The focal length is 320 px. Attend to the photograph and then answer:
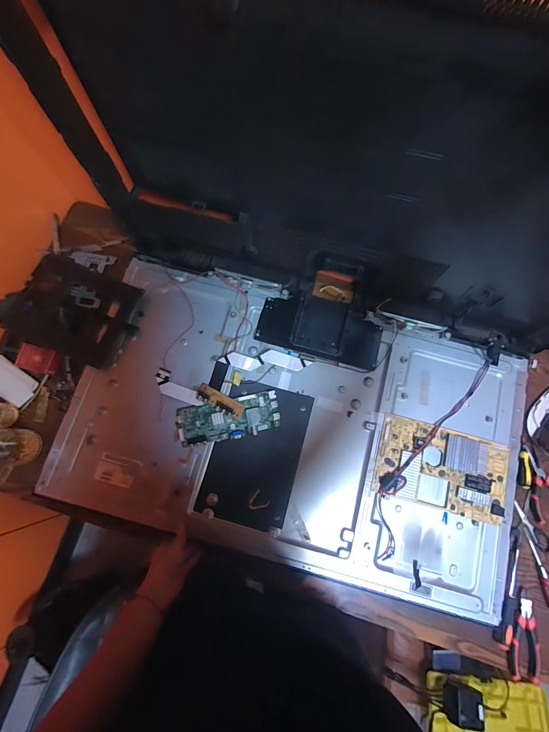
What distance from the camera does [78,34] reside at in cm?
38.2

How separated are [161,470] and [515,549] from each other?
0.721m

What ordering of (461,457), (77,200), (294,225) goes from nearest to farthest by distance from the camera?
(294,225)
(461,457)
(77,200)

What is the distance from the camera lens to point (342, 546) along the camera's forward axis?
622mm

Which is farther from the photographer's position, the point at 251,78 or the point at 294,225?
the point at 294,225

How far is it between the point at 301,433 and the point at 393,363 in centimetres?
25.8

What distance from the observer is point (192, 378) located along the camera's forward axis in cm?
70.9

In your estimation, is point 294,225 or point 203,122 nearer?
point 203,122

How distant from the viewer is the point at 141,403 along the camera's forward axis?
68.6 cm

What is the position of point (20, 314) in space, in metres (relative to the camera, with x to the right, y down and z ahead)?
(-0.574, -0.116, 0.736)

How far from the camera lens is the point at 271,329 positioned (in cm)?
73.5

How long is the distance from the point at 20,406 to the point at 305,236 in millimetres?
698

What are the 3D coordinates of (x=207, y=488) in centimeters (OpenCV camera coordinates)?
(-13.7, 25.0, 64.9)

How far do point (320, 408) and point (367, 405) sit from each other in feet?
0.334

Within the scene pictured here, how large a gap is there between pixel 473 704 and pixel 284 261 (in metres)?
1.079

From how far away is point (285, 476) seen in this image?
656 millimetres

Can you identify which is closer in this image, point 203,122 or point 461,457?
point 203,122

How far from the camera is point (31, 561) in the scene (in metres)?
1.061

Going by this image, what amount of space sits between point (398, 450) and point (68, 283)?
0.809 meters

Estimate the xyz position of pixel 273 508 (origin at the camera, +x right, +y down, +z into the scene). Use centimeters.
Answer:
(-0.1, 28.7, 64.0)

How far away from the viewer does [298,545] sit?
2.049 ft

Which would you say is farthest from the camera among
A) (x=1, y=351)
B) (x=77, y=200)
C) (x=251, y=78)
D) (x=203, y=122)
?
(x=77, y=200)

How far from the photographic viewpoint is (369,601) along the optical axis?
61.3 cm
